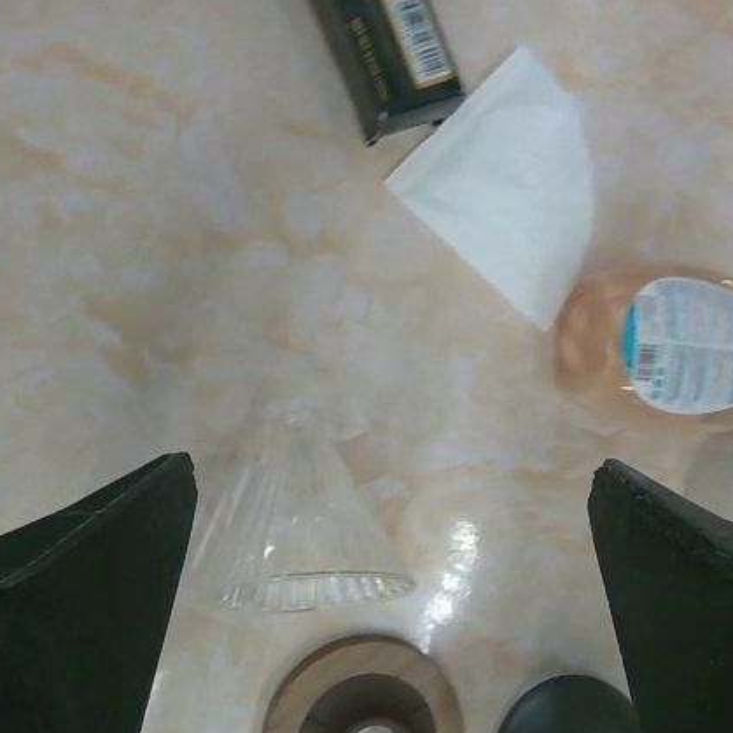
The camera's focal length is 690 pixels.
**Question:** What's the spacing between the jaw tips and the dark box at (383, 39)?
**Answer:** roughly 24.8 centimetres

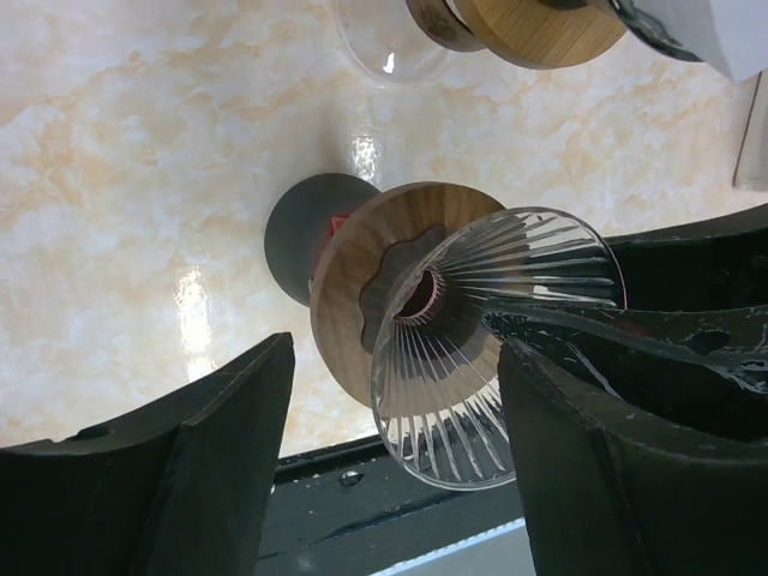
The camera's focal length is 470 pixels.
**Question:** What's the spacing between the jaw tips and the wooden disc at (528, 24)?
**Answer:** roughly 13.0 centimetres

